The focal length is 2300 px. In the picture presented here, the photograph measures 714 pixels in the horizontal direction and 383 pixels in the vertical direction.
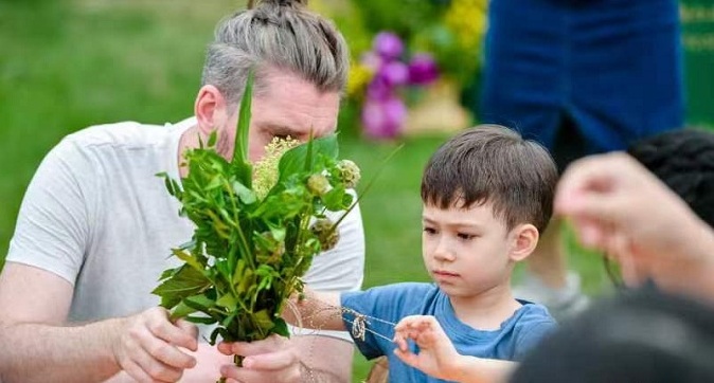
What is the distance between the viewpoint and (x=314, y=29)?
508 centimetres

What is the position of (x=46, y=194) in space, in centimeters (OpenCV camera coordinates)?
(-67, 1, 499)

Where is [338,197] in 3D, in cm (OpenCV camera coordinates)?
(-3, 1, 389)

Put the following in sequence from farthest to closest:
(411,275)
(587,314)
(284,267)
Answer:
(411,275), (284,267), (587,314)

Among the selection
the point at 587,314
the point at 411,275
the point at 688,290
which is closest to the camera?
the point at 587,314

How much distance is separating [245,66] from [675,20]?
281cm

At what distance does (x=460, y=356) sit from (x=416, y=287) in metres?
0.70

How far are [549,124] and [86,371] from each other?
3.39m

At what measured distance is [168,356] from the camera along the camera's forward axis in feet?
12.9

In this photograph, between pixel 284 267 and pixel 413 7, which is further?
pixel 413 7

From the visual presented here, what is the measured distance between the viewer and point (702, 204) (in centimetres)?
446

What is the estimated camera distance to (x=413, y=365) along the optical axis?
13.1 ft

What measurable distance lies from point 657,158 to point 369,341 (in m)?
0.72

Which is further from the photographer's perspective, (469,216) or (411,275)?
(411,275)

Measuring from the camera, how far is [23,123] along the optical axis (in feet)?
40.4

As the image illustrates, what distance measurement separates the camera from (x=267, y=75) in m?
5.01

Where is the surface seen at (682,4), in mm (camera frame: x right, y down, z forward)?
(1871, -1074, 13231)

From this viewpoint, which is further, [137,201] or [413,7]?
[413,7]

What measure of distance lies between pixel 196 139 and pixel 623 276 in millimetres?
2193

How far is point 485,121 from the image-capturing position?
7.78 m

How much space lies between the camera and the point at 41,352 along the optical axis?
4.67m

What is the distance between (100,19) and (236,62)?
10.7 meters

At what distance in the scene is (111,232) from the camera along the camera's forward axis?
16.6ft
